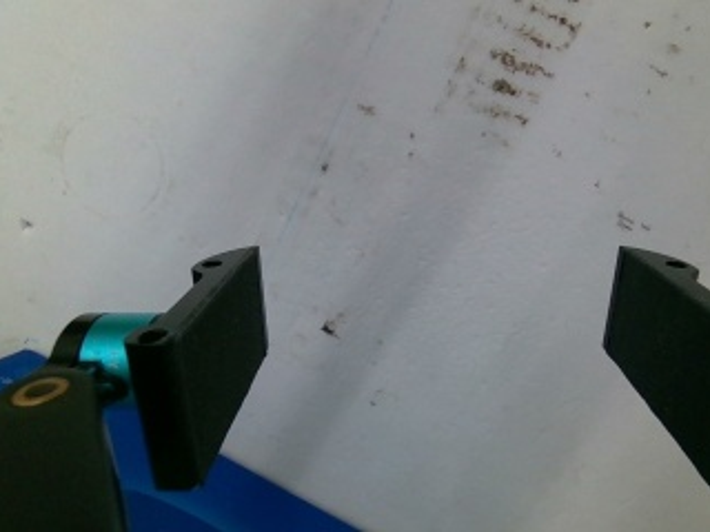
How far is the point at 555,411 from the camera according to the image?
0.224 m

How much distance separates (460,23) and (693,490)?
24.7 centimetres

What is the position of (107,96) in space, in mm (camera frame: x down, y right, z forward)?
(-78, -112, 229)

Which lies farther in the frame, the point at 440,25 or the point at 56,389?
the point at 440,25

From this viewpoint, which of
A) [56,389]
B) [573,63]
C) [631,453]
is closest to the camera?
[56,389]

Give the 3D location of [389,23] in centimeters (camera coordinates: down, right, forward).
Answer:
(-10.4, 1.5, 20.6)

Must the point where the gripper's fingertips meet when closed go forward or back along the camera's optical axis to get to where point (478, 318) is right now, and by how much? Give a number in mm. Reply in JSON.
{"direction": "forward", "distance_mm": 109}

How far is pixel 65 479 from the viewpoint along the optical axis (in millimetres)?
54

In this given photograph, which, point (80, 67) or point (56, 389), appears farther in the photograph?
point (80, 67)

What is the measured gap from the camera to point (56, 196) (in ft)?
0.790

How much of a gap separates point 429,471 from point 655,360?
0.173 m

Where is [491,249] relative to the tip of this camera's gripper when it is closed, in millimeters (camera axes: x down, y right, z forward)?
(-15, 43, 103)

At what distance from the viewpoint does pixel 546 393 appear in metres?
0.223

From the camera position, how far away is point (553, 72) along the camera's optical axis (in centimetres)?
20.0

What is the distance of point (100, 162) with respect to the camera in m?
0.235

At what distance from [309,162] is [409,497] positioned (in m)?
0.172

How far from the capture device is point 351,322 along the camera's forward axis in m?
0.230

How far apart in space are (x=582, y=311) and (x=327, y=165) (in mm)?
135

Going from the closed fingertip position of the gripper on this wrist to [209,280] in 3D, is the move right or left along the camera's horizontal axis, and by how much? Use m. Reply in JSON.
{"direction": "left", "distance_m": 0.046}

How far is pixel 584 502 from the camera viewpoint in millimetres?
229

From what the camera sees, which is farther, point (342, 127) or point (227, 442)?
point (227, 442)

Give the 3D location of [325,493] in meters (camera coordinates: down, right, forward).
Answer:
(0.116, -0.015, 0.247)

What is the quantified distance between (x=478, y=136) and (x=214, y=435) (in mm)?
171

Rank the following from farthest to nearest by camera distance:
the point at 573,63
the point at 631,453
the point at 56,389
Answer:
the point at 631,453, the point at 573,63, the point at 56,389

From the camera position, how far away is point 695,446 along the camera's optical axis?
0.249 ft

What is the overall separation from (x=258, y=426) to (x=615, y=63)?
0.236m

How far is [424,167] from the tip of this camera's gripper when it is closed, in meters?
0.114
